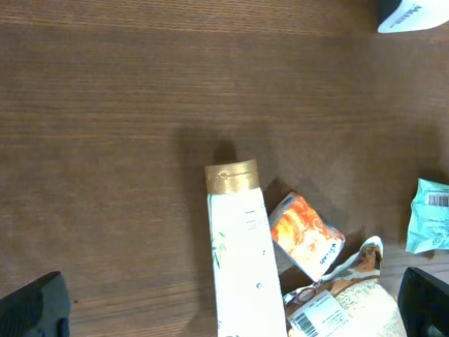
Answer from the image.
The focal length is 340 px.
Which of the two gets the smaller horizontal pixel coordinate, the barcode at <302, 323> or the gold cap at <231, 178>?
the gold cap

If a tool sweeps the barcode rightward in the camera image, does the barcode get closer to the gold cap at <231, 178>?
no

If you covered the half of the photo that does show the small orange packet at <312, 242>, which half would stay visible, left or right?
left

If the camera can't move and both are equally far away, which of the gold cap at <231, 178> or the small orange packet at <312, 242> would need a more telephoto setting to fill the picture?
the gold cap

